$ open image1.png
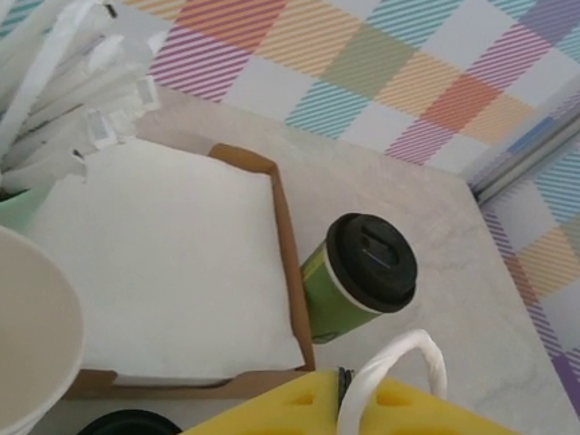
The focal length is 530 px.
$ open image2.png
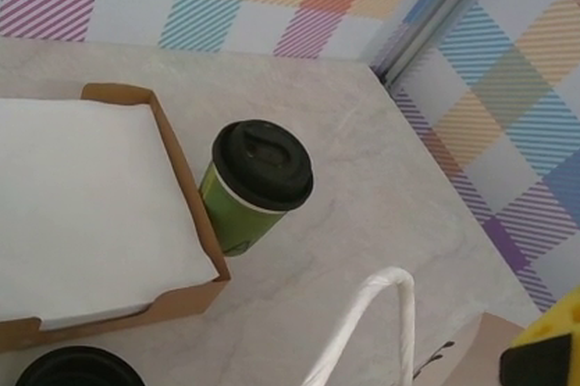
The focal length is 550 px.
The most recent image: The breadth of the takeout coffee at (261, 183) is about 97 millimetres.
